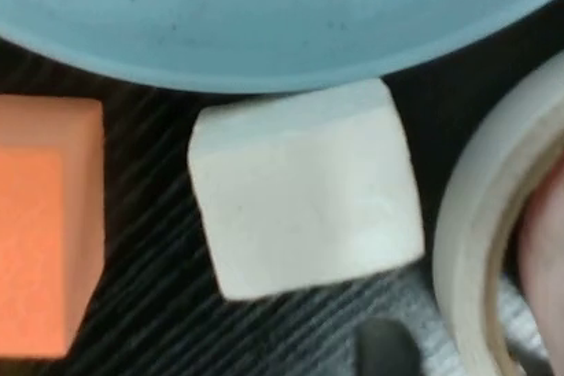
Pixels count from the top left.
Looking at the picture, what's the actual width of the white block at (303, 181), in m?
0.034 m, roughly.

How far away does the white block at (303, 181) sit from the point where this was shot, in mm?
Maybe 137 mm.

